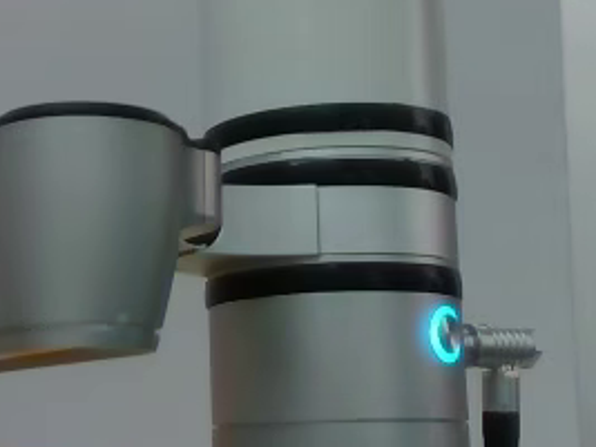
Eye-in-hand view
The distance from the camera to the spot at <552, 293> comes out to 82.6 cm.
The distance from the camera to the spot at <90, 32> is 89.1 cm.
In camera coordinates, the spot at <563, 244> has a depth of 82.6 cm.
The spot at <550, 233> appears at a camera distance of 82.7 cm.
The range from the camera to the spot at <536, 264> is 82.8 cm.
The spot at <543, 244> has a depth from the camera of 82.8 cm.
